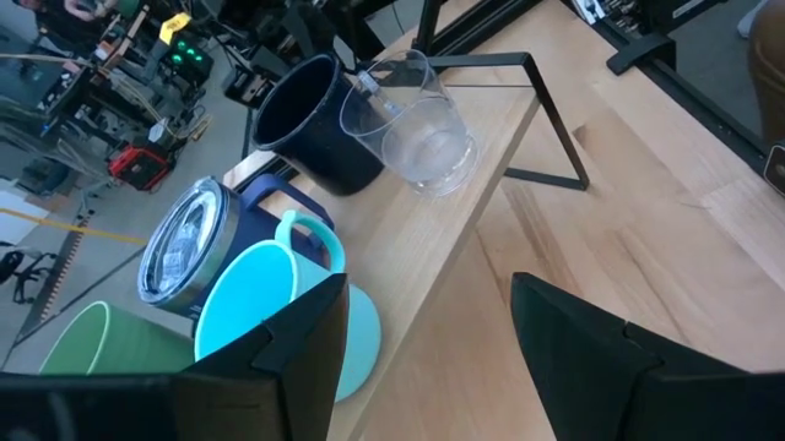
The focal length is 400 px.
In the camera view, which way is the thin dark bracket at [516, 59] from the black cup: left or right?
Right.
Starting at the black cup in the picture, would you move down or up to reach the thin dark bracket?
Up.
